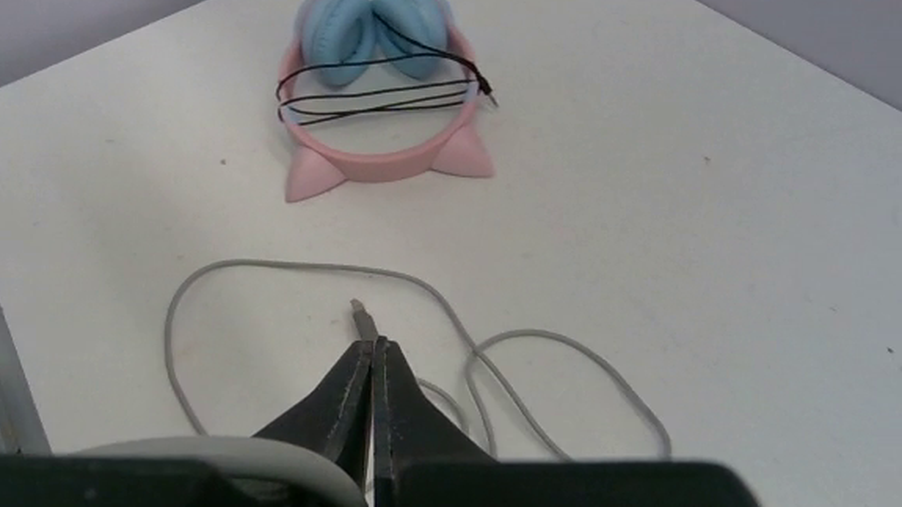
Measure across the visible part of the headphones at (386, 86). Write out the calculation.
Physical span ~ 17.9 cm
Edge pixels: (277, 98), (483, 77)
Span in pixels = sqrt((483 - 277)**2 + (98 - 77)**2) = 207 px
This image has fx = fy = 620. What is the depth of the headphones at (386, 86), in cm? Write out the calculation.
Depth = focal length * physical span / span in pixels = 620 * 17.9 / 207 = 53.6 cm
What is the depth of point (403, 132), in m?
0.55
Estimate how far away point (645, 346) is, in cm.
41.3
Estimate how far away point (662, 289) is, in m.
0.44
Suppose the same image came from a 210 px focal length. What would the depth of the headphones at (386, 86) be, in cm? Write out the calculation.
Depth = focal length * physical span / span in pixels = 210 * 17.9 / 207 = 18.2 cm
